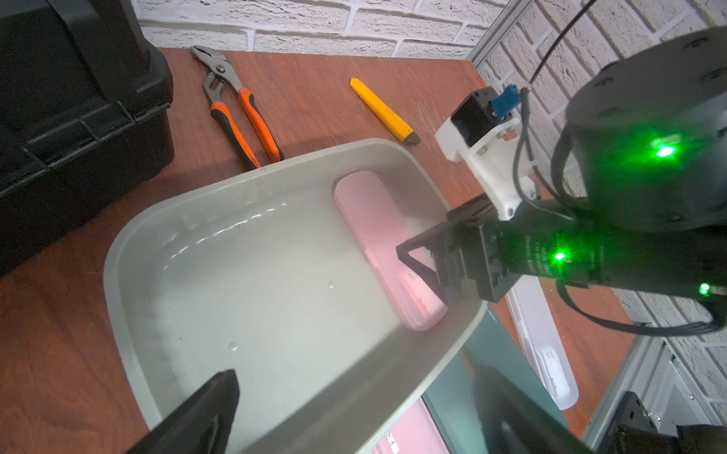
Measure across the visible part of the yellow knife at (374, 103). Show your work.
Actual size ≈ 15.7 cm
Edge pixels: (350, 80), (415, 144)
Apparent size = √((415 - 350)² + (144 - 80)²) = 91 px
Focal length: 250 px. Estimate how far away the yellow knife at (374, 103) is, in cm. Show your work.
Distance = focal length · actual size / apparent size = 250 · 15.7 / 91 = 43.1 cm
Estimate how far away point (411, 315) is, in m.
0.31
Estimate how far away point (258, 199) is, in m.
0.28
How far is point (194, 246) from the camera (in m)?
0.26
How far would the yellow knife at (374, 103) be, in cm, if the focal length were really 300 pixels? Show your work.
Distance = focal length · actual size / apparent size = 300 · 15.7 / 91 = 51.8 cm
